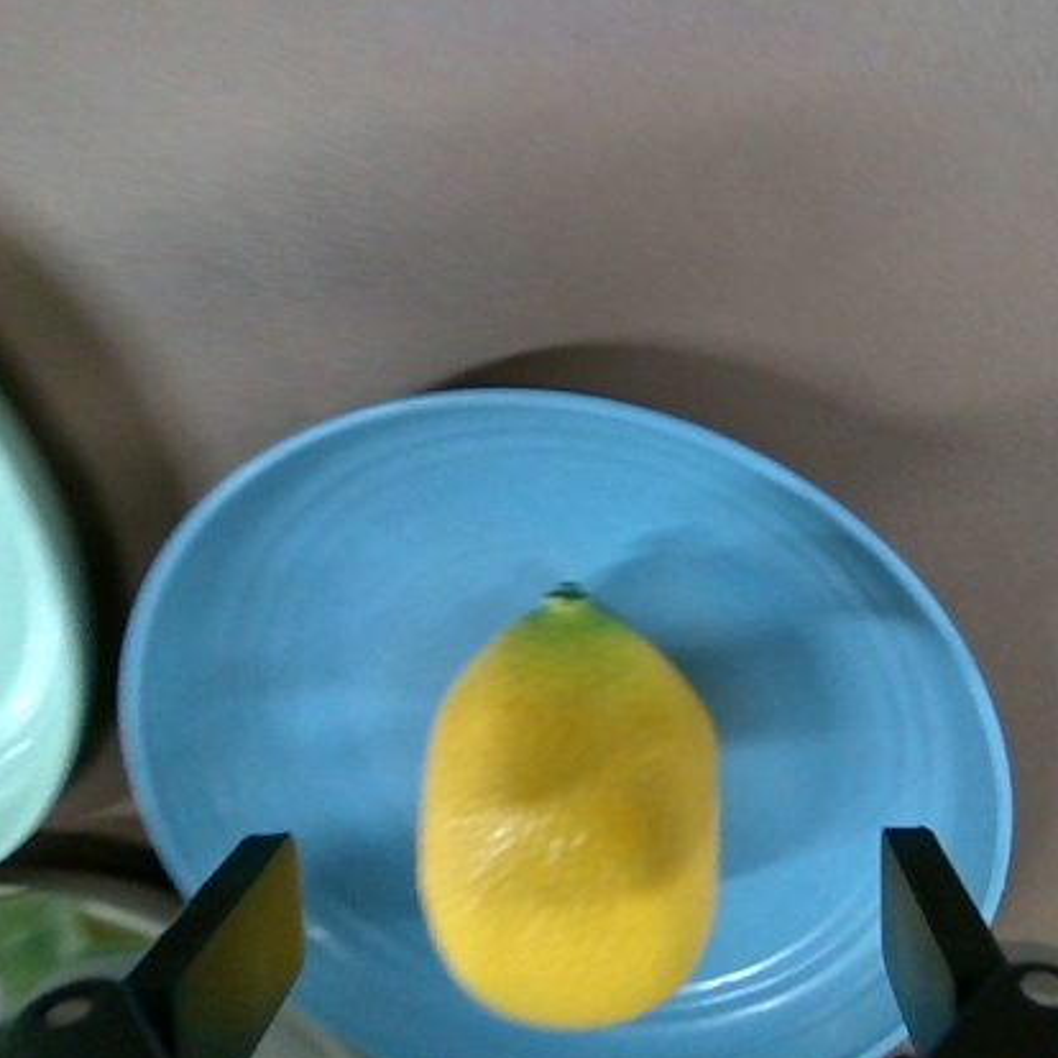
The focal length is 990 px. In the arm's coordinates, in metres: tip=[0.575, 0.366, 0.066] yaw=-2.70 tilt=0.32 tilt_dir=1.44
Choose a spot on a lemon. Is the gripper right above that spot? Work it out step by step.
Lemon: at (568, 811)
Going straight down, the gripper lands at: (608, 794)
Error right in the picture ~ -0.007 m
Error up in the picture ~ -0.002 m
Picture right, in the arm's axes = (cos(yaw), sin(yaw)) = (cos(-2.70), sin(-2.70)) = (-0.904, -0.427)
Picture up, in the arm's axes = (-sin(yaw), cos(yaw)) = (0.427, -0.904)
Move = error right * picture right + error up * picture up = -0.007 * (-0.904, -0.427) + (-0.002) * (0.427, -0.904) = (0.005, 0.005) m
Target = tip + move = (0.575, 0.366) + (0.005, 0.005) = (0.580, 0.371) m
Distance to move = sqrt(0.005**2 + 0.005**2) = 0.007 m
Lined up (within 0.02 m)? 0.007 < 0.02, so yes
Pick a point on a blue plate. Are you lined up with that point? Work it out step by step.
Blue plate: at (320, 601)
Going straight down, the gripper lands at: (608, 794)
Error right in the picture ~ -0.077 m
Error up in the picture ~ 0.009 m
Picture right, in the arm's axes = (cos(yaw), sin(yaw)) = (cos(-2.70), sin(-2.70)) = (-0.904, -0.427)
Picture up, in the arm's axes = (-sin(yaw), cos(yaw)) = (0.427, -0.904)
Move = error right * picture right + error up * picture up = -0.077 * (-0.904, -0.427) + 0.009 * (0.427, -0.904) = (0.073, 0.025) m
Target = tip + move = (0.575, 0.366) + (0.073, 0.025) = (0.648, 0.391) m
Distance to move = sqrt(0.073**2 + 0.025**2) = 0.077 m
Lined up (within 0.02 m)? 0.077 >= 0.02, so no
